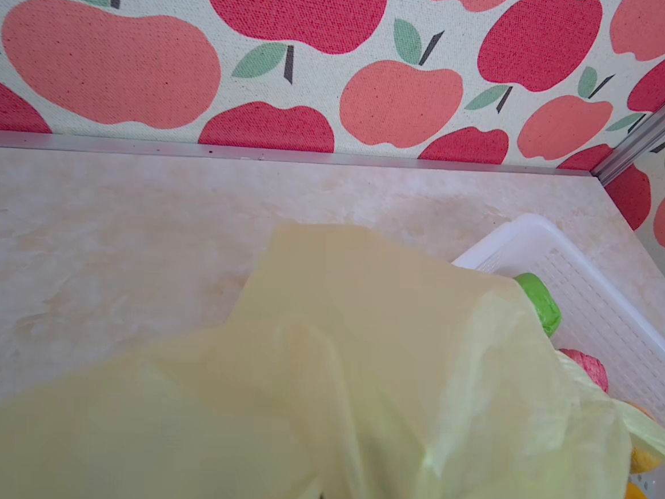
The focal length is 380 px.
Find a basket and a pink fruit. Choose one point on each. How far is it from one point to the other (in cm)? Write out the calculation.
Basket: pixel (605, 328), depth: about 42.9 cm
Pink fruit: pixel (148, 81), depth: about 41.3 cm
Gap in the image plane: about 56.3 cm
Depth gap = 42.9 - 41.3 = 1.6 cm
Total distance = sqrt(gap in the image plane^2 + depth gap^2) = sqrt(56.3^2 + 1.6^2) = 56.3 cm
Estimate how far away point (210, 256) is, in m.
0.40
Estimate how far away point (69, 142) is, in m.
0.42
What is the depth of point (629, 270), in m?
0.64
